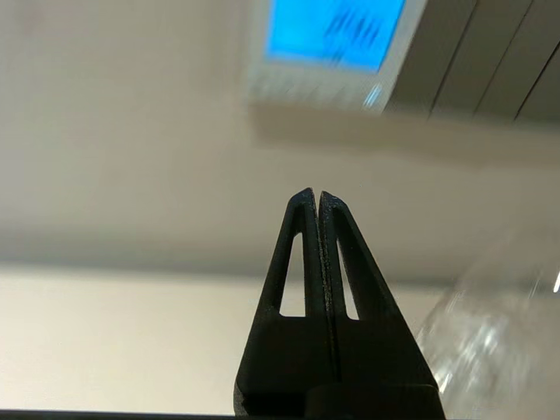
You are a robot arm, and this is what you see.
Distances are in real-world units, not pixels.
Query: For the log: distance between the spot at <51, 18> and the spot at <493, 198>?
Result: Estimated: 330 millimeters.
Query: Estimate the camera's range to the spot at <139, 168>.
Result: Looks like 275 millimeters.
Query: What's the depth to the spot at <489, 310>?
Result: Roughly 360 millimeters from the viewpoint.
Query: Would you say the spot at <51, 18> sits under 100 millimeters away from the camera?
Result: nope
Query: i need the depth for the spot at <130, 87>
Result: I'd say 232 millimeters.
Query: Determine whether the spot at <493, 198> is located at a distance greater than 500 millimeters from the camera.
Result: nope
